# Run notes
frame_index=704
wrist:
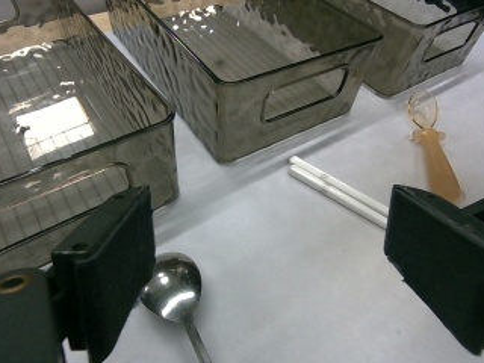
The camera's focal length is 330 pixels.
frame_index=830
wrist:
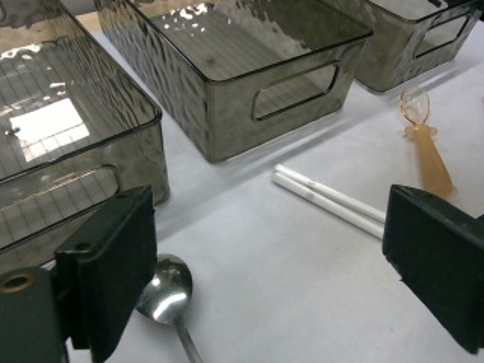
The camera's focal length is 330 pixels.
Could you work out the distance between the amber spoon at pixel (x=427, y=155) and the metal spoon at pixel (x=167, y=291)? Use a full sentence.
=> In the real scene, the amber spoon at pixel (x=427, y=155) and the metal spoon at pixel (x=167, y=291) are separated by 8.9 in, point to point.
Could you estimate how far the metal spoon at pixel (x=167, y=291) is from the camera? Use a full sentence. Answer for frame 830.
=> The distance between the lens and the metal spoon at pixel (x=167, y=291) is 7.2 in.
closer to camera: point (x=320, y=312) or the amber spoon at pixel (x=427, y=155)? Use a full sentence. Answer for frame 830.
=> When point (x=320, y=312) and the amber spoon at pixel (x=427, y=155) are compared by distance to the camera, the closer is point (x=320, y=312).
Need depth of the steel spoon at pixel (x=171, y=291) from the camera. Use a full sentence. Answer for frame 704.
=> The distance between the lens and the steel spoon at pixel (x=171, y=291) is 7.2 in.
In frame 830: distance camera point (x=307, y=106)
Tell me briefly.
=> Point (x=307, y=106) lies at roughly 10.8 in from the camera.
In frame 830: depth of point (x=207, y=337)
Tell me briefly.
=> The camera sees point (x=207, y=337) at a depth of 7.1 in.
